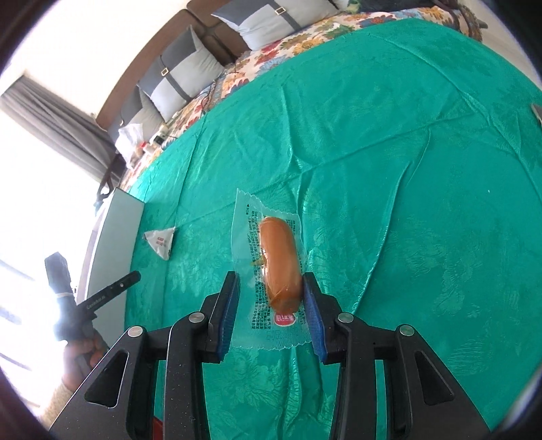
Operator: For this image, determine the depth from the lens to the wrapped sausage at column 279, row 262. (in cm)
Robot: The depth is 10.9 centimetres.
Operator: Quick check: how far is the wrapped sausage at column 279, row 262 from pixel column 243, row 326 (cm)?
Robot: Best guess: 4.3 centimetres.
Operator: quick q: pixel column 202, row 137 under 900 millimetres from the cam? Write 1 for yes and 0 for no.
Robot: 1
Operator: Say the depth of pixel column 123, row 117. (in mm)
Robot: It's about 1170 millimetres away.
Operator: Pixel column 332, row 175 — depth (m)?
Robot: 0.198 metres, roughly.
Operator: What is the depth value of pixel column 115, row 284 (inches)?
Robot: Maybe 9.3 inches.
